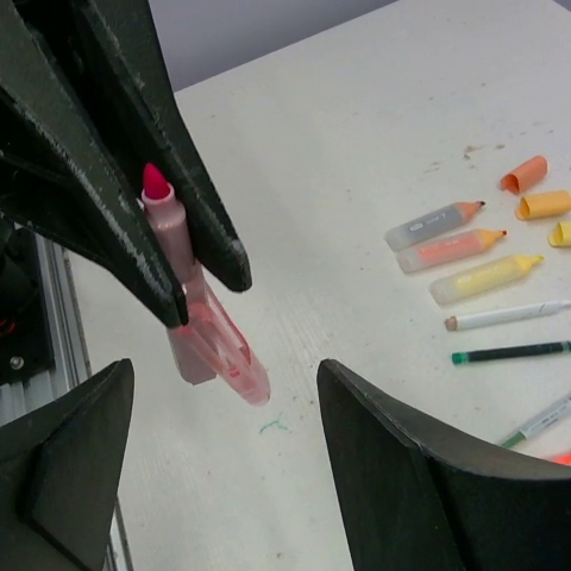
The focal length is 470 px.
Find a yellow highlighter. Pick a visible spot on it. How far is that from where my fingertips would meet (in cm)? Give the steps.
Where the fingertips would meet: at (224, 349), depth ≈ 14.9 cm
Yellow highlighter: at (487, 280), depth ≈ 42.2 cm
Ahead = object depth - fingertip depth = 42.2 - 14.9 = 27.3 cm
Right of the fingertips ≈ 23.7 cm
Down from the fingertips ≈ -2.9 cm
Total distance = √(ahead² + right² + down²) = √(27.3² + 23.7² + (-2.9)²) = 36.3 cm
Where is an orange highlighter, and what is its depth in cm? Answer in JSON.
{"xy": [451, 249], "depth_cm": 44.3}
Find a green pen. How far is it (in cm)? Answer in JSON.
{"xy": [522, 350], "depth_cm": 39.0}
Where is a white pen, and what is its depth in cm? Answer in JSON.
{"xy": [504, 314], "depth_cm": 40.7}
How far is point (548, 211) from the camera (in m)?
0.441
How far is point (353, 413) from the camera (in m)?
0.104
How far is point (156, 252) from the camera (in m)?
0.099
